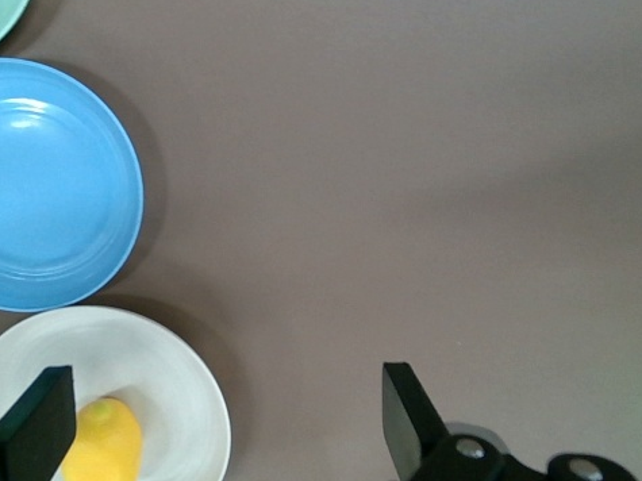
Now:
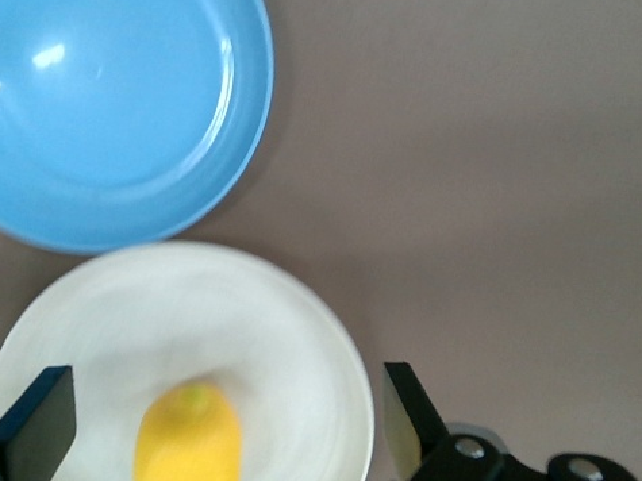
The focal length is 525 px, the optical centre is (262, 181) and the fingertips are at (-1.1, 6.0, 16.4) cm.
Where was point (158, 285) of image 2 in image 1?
[80, 330]
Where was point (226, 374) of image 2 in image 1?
[131, 391]
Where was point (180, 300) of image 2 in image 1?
[97, 340]
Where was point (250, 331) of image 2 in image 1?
[148, 360]
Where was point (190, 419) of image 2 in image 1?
[96, 425]
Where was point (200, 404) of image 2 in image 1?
[105, 415]
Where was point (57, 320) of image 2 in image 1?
[9, 357]
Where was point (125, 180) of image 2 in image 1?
[52, 258]
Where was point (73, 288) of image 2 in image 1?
[20, 333]
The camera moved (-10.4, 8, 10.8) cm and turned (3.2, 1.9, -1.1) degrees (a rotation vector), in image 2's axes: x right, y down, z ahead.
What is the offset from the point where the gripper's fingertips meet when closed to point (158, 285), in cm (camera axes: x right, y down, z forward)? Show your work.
Match in image 1: (80, 330)
Lens distortion: small
Corrected for the turn = (80, 330) rotated by (-3.2, -1.9, 1.1) degrees = (54, 360)
Parallax in x = 54 - 158 = -104 px
Pixels from centre = 54 - 262 = -208 px
Depth = (focal length * move right - pixels from centre * move ahead) / parallax = (525 * (-10.4) - (-208) * 10.8) / (-104) = (-5460 - (-2246.4)) / (-104) = -3213.6 / (-104) = 30.9 cm
Right of the camera = (x - centre x) * depth / focal length = (158 - 262) * 30.9 / 525 = -6.1 cm
Down from the camera = (y - centre y) * depth / focal length = (285 - 181) * 30.9 / 525 = 6.1 cm
Offset = (right, down, depth) - fingertips = (-6.1, 6.1, 30.9) - (-1.1, 6.0, 16.4) = (-5.0, 0.1, 14.5) cm
Is that point where the fingertips would close? no
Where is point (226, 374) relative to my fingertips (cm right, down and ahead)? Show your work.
Match in image 1: (131, 391)
Lens distortion: small
Corrected for the turn = (131, 391) rotated by (-3.2, -1.9, 1.1) degrees = (104, 425)
Parallax in x = 104 - 226 = -122 px
Pixels from centre = 104 - 262 = -158 px
Depth = (focal length * move right - pixels from centre * move ahead) / parallax = (525 * (-10.4) - (-158) * 10.8) / (-122) = (-5460 - (-1706.4)) / (-122) = -3753.6 / (-122) = 30.8 cm
Right of the camera = (x - centre x) * depth / focal length = (226 - 262) * 30.8 / 525 = -2.1 cm
Down from the camera = (y - centre y) * depth / focal length = (374 - 181) * 30.8 / 525 = 11.3 cm
Offset = (right, down, depth) - fingertips = (-2.1, 11.3, 30.8) - (-1.1, 6.0, 16.4) = (-1.0, 5.3, 14.4) cm
Is that point where the fingertips would close? no
